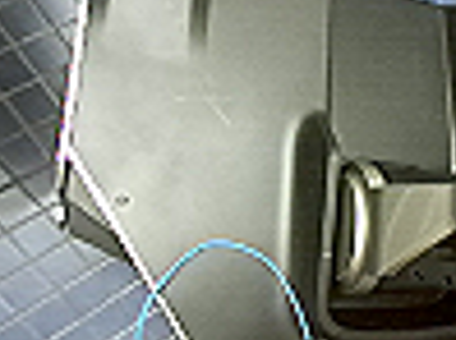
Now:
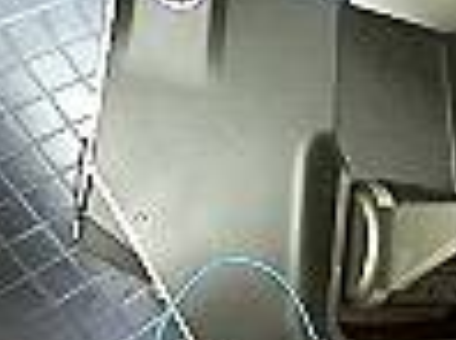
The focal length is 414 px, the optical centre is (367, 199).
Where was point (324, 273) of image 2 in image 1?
[315, 259]
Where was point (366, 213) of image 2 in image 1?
[356, 195]
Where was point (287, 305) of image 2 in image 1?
[278, 293]
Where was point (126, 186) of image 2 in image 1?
[107, 169]
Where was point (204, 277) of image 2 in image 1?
[190, 263]
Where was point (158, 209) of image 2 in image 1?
[140, 192]
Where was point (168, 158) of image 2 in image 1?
[150, 139]
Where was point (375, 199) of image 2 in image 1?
[366, 181]
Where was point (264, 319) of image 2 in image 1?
[253, 305]
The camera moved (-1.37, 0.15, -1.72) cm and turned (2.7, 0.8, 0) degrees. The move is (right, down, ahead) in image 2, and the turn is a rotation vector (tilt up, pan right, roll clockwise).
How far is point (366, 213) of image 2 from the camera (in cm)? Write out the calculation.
In image 1: (356, 195)
Lens distortion: small
Without the rotation = (356, 195) rotated by (-2.7, -0.8, 0) degrees = (350, 215)
Parallax in x = 350 - 366 = -16 px
Pixels from centre = 350 - 367 = -17 px
Depth = (focal length * move right - pixels from centre * move ahead) / parallax = (414 * (-1.37) - (-17) * (-1.72)) / (-16) = (-567.18 - 29.24) / (-16) = -596.42 / (-16) = 37.3 cm
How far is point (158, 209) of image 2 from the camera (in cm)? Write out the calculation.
In image 1: (140, 192)
Lens distortion: small
Without the rotation = (140, 192) rotated by (-2.7, -0.8, 0) degrees = (132, 212)
Parallax in x = 132 - 158 = -26 px
Pixels from centre = 132 - 367 = -235 px
Depth = (focal length * move right - pixels from centre * move ahead) / parallax = (414 * (-1.37) - (-235) * (-1.72)) / (-26) = (-567.18 - 404.2) / (-26) = -971.38 / (-26) = 37.4 cm
